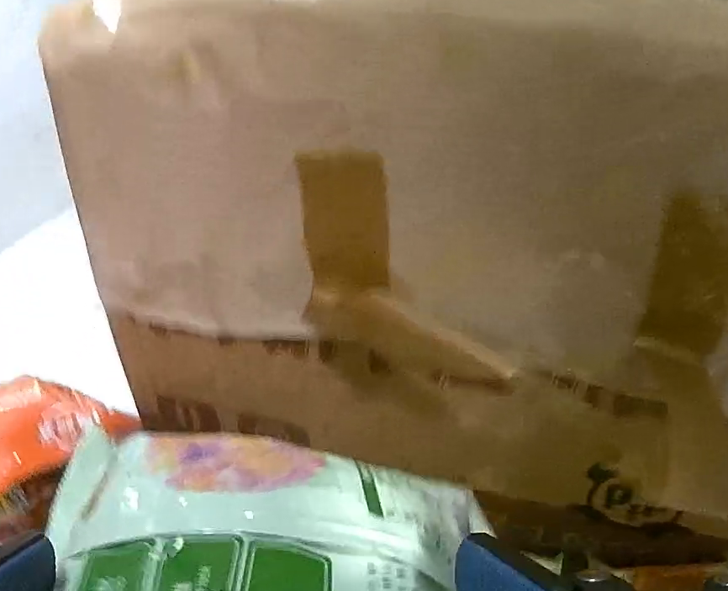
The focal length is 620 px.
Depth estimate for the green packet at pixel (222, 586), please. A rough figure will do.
Maybe 0.11 metres.

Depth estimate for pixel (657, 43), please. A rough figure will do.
Maybe 0.14 metres.

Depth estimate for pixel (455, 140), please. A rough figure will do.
Maybe 0.17 metres.

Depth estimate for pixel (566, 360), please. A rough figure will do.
Maybe 0.20 metres.

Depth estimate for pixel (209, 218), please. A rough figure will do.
Maybe 0.22 metres.

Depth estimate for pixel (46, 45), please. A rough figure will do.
Maybe 0.20 metres.

